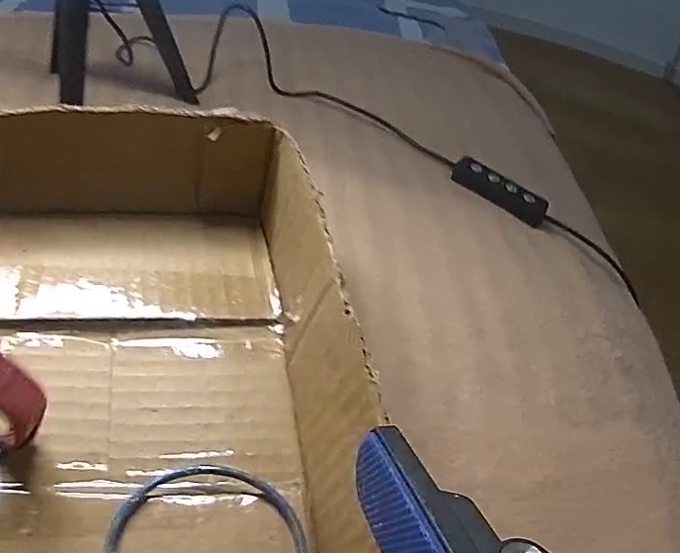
How far from the camera would you say the surface at 314,207 is?
1) 1.197 metres 2) 0.254 metres 3) 0.551 metres 4) 0.117 metres
Answer: 2
Estimate the true distance between the surface at 314,207 and the surface at 595,291.
1) 0.210 metres 2) 0.104 metres
Answer: 1
Guess how far the surface at 71,132 is from the lens.
1) 0.271 metres 2) 0.447 metres
Answer: 1
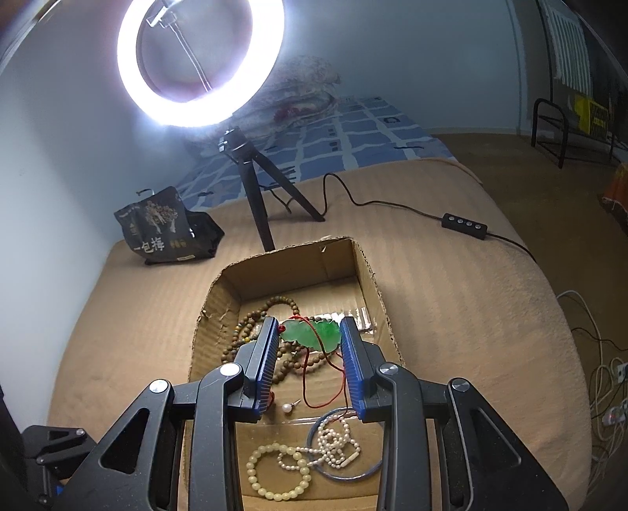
How far from the camera would you say the surface at 114,282 is?
1) 0.982 metres 2) 2.044 metres 3) 0.472 metres
Answer: 3
Estimate the true distance between the surface at 114,282 and the surface at 482,386.
1) 0.737 metres 2) 0.459 metres
Answer: 1
Guess how far the surface at 353,375 is from the lens.
1) 0.039 metres 2) 0.080 metres
Answer: 2
